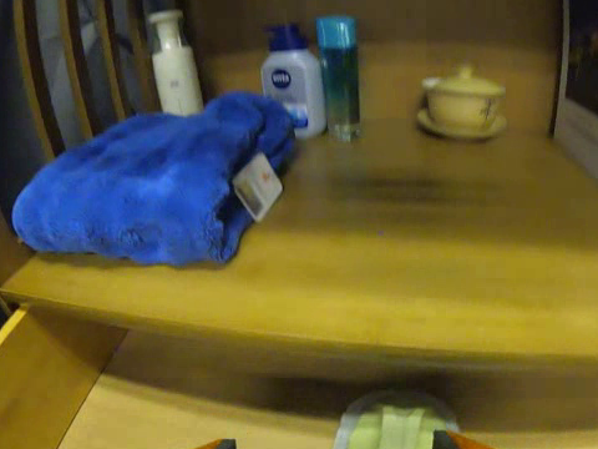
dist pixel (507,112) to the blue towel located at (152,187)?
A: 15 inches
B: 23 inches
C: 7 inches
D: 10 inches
A
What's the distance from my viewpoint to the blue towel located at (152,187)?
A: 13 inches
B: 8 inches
B
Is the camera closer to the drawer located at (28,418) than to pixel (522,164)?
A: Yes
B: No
A
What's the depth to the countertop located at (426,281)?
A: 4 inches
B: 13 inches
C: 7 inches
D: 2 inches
C
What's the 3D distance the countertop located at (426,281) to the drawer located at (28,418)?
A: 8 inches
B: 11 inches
B
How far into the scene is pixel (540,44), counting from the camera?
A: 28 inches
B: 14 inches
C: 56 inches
B
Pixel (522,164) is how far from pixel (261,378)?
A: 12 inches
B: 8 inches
A
